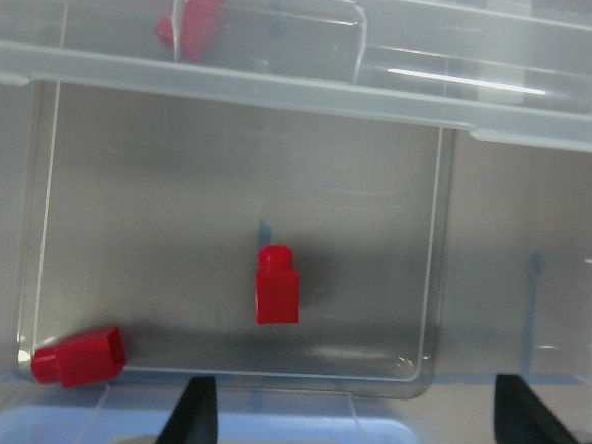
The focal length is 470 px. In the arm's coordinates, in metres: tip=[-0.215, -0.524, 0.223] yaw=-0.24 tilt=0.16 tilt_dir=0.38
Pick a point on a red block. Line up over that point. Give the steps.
Red block: pixel (277, 284)
Where the gripper would land: (302, 282)
Error right in the image ~ -0.021 m
Error up in the image ~ 0.004 m
Image right, in the arm's axes = (cos(yaw), sin(yaw)) = (cos(-0.24), sin(-0.24)) = (0.971, -0.238)
Image up, in the arm's axes = (-sin(yaw), cos(yaw)) = (0.238, 0.971)
Move = error right * image right + error up * image up = -0.021 * (0.971, -0.238) + 0.004 * (0.238, 0.971) = (-0.019, 0.009) m
New position = tip + move = (-0.215, -0.524) + (-0.019, 0.009) = (-0.234, -0.515) m
Length of the move = sqrt((-0.019)**2 + 0.009**2) = 0.021 m
Lined up before the move (within 0.02 m)? 0.021 >= 0.02, so no
